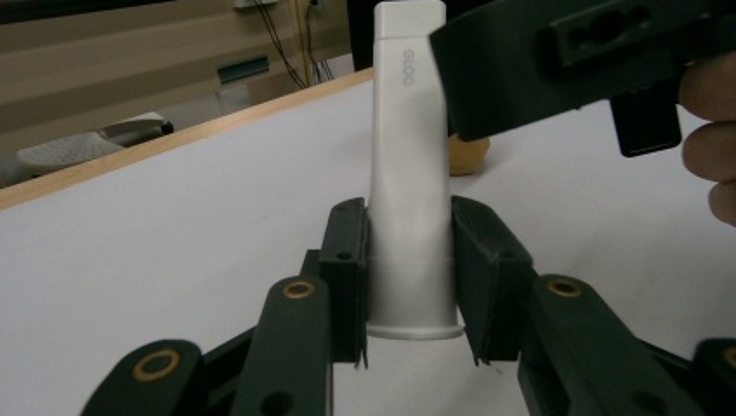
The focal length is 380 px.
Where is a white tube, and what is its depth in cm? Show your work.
Location: (410, 174)
Edge pixels: (372, 169), (448, 169)
Apparent span = 448 - 372 = 76 px
Actual span ≈ 1.8 cm
Distance = focal length × actual span / apparent span = 380 × 1.8 / 76 = 9.0 cm
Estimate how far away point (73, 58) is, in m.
1.086
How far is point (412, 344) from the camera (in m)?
0.194
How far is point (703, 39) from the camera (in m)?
0.072
